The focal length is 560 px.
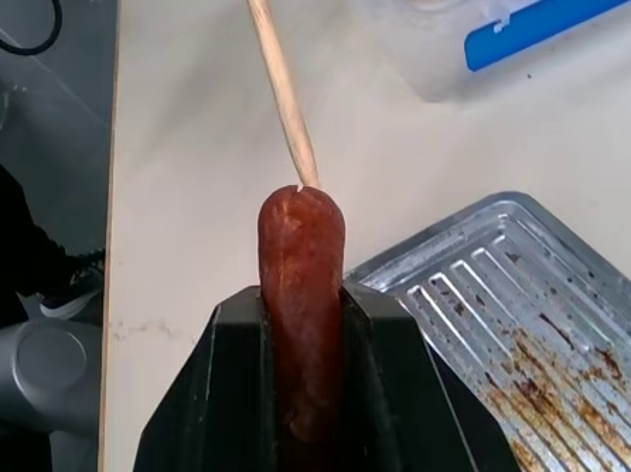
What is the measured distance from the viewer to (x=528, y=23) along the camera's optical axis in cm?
29.7

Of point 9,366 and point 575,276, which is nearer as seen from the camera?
point 575,276

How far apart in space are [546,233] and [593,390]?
7.7cm

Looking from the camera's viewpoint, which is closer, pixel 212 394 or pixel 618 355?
pixel 212 394

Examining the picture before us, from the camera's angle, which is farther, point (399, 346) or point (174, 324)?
point (174, 324)

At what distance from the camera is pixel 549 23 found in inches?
11.96

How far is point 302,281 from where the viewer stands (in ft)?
0.277

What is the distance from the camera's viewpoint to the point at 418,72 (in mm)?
325

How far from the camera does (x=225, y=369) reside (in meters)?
0.067

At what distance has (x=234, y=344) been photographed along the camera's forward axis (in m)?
0.071

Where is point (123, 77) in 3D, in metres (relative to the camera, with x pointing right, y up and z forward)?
(-0.140, 0.116, 0.403)

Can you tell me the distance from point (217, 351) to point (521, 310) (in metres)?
0.196

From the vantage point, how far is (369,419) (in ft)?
0.220

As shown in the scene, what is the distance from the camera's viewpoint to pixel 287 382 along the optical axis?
0.081 metres

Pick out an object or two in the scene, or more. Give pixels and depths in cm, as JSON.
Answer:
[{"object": "dark-red sausage", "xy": [302, 283], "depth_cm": 8.4}]

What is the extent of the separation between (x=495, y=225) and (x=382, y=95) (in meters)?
0.122

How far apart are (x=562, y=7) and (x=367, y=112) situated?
115 mm

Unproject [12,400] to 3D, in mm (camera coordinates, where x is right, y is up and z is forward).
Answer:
(-217, -118, 380)
